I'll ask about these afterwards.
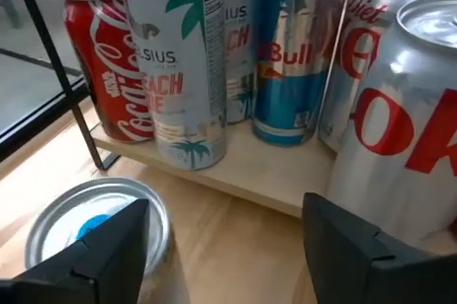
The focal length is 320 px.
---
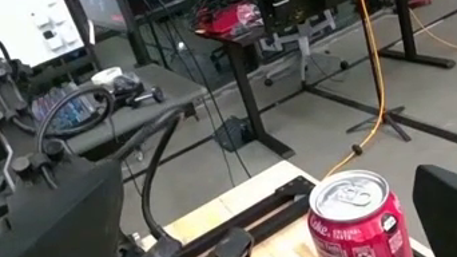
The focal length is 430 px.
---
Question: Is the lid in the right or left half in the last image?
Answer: right

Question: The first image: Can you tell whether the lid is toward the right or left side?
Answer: left

